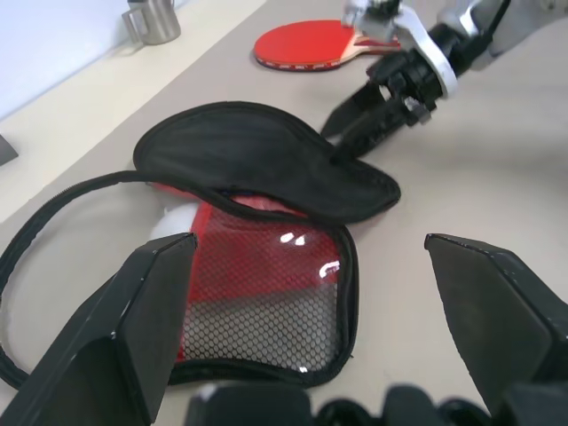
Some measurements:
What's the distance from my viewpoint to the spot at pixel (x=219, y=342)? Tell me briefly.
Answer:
The spot at pixel (x=219, y=342) lies at roughly 21.0 centimetres from the camera.
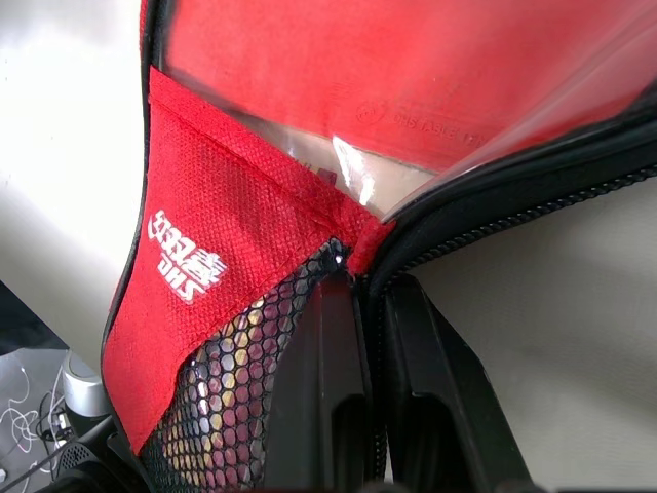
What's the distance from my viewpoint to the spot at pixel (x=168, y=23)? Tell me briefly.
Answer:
The spot at pixel (x=168, y=23) lies at roughly 14.6 centimetres from the camera.
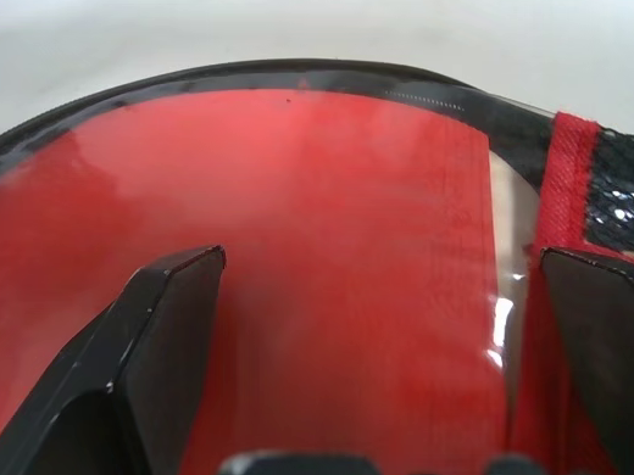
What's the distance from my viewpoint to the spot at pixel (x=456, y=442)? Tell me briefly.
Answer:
The spot at pixel (x=456, y=442) lies at roughly 8.8 centimetres from the camera.
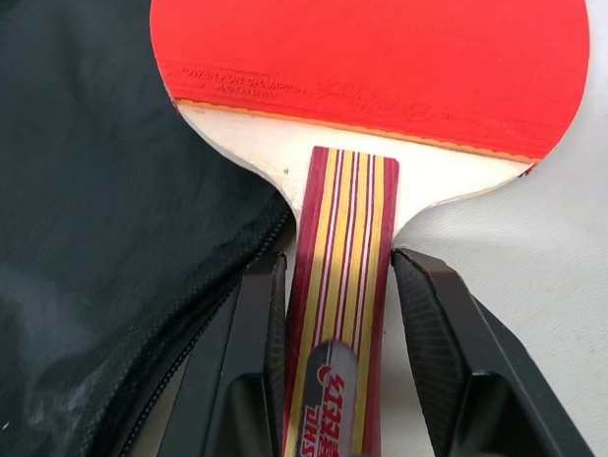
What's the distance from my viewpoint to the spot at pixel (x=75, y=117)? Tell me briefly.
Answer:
The spot at pixel (x=75, y=117) lies at roughly 13.6 centimetres from the camera.
